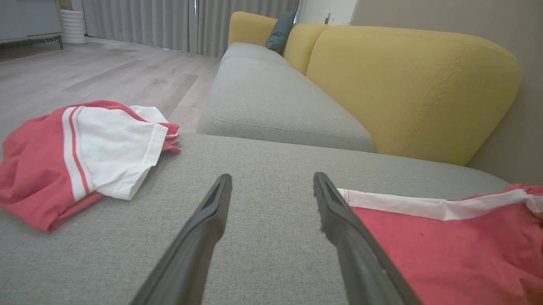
camera to the spot at (240, 170) distance pls
(in cm) Don't use digits.

Thirty-one centimetres

How much farther away does the spot at (68, 83) sit than the spot at (297, 188)? (in cm) Don't use digits.

One hundred eight centimetres

I need to know which is nearer the camera, the spot at (242, 43) or the spot at (302, 111).

The spot at (302, 111)

Depth to the spot at (490, 189), please. (in cm) Don't use digits.

Forty-two centimetres

I'd like the distance from the camera to the spot at (214, 225). (in cm) Don't use digits.

Eight centimetres

How distant is the spot at (297, 188) from the spot at (490, 189)? (in cm) Don't use digits.

Forty-six centimetres

How much distance lies between the spot at (240, 170) and the spot at (302, 111), point to point? (in cm) Don't use digits.

Forty-two centimetres

